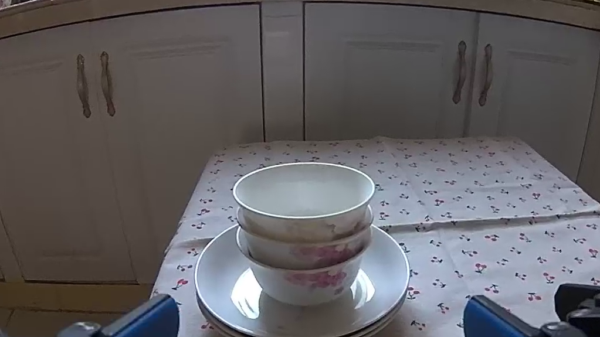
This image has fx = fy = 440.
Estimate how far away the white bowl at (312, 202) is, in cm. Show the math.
Physical size ≈ 10.1 cm
Opposite edges: (237, 202), (368, 202)
Apparent size = 368 - 237 = 131 px
Distance from the camera = focal length · physical size / apparent size = 440 · 10.1 / 131 = 33.9 cm
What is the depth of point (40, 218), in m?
0.98
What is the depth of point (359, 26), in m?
0.86
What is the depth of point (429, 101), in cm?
95.8
